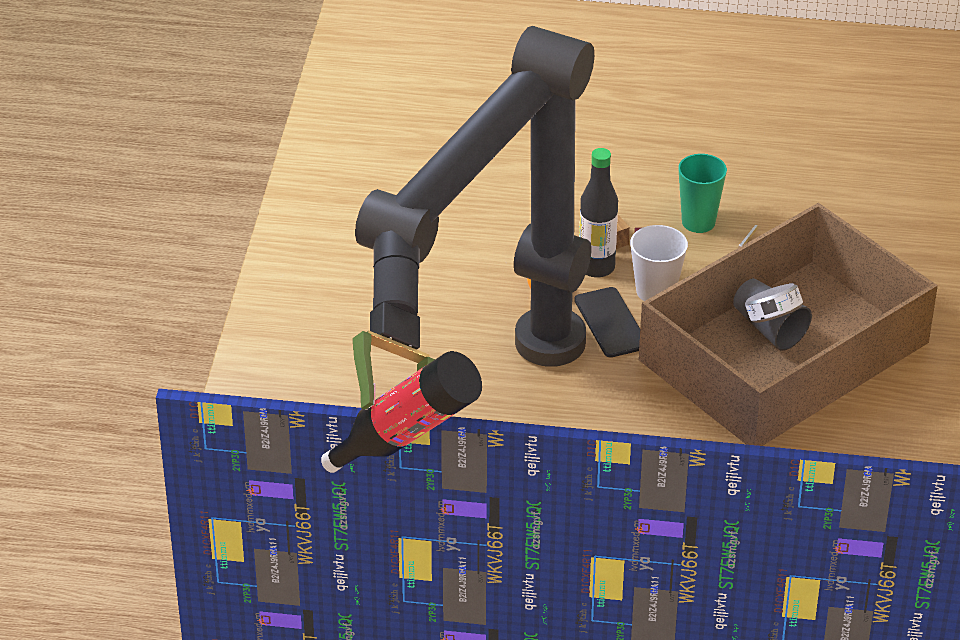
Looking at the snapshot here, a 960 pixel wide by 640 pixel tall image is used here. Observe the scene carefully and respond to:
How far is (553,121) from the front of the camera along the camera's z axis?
12.652 feet

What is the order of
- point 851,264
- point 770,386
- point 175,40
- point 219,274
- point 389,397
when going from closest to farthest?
point 389,397 < point 770,386 < point 851,264 < point 219,274 < point 175,40

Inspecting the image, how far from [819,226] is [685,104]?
475 millimetres

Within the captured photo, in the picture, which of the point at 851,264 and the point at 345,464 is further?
the point at 851,264

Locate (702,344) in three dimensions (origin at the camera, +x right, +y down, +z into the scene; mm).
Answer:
(335, 37, 4029)

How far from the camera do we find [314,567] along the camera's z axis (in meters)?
4.04

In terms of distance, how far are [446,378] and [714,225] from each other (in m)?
0.99

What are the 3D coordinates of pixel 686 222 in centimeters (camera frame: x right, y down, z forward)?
(34.0, -16.0, 440.4)

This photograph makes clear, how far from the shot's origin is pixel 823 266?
433.1 centimetres

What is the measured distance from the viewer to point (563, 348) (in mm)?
4148

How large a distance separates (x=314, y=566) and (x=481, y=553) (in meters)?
0.26

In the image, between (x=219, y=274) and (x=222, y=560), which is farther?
(x=219, y=274)

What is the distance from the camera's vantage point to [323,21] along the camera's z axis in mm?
4848

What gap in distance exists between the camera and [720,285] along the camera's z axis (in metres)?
4.21

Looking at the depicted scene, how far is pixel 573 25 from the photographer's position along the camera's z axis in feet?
15.88

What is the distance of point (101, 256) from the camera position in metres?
5.48

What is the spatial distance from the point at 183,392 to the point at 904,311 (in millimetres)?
1114

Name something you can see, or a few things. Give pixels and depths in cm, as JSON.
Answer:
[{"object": "phone", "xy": [609, 321], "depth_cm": 423.4}, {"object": "cup", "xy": [700, 190], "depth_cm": 433.5}]
